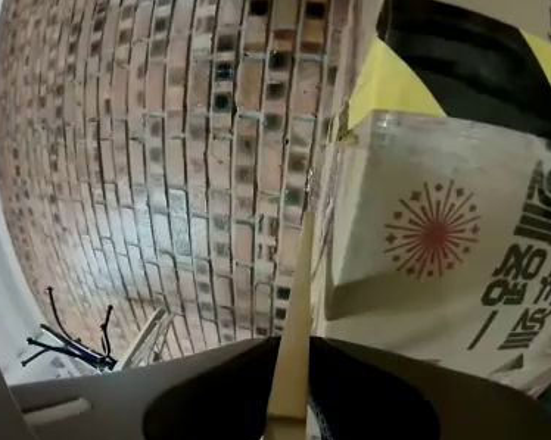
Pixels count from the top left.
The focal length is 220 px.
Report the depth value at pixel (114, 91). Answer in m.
0.48

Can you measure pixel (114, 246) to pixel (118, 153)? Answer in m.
0.31

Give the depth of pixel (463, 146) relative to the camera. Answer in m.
0.07

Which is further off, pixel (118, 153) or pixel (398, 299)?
pixel (118, 153)

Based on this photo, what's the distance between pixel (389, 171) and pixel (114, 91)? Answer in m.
0.70

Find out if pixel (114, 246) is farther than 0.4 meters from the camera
yes

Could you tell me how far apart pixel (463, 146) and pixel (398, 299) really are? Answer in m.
0.08

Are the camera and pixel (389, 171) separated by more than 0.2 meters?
no

